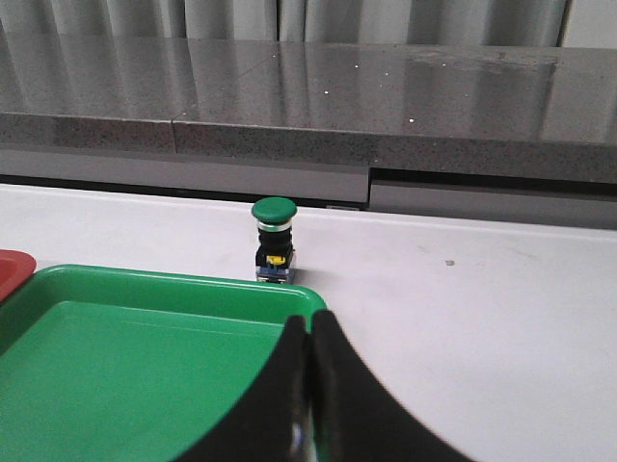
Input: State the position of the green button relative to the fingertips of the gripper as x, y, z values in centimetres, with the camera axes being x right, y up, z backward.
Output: (-3.0, 3.9, -27.5)
